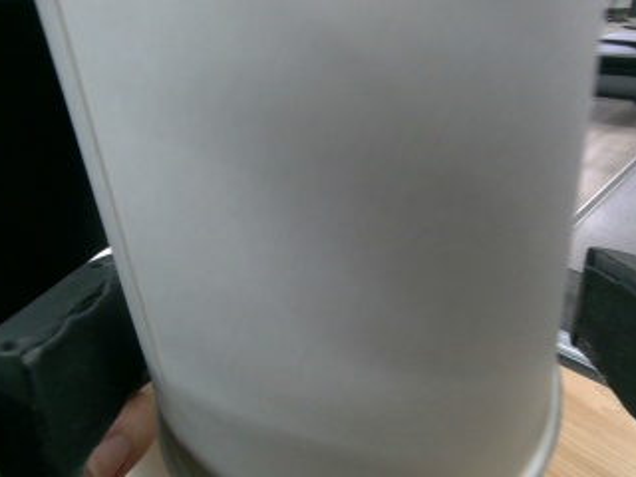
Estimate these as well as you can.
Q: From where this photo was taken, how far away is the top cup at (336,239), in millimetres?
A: 49 millimetres
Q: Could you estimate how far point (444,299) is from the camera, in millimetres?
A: 52 millimetres
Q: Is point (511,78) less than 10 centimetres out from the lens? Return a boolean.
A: True
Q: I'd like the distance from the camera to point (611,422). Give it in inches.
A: 14.3 inches
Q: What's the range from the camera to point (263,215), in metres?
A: 0.048 metres
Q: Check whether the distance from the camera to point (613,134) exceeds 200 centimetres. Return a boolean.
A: True
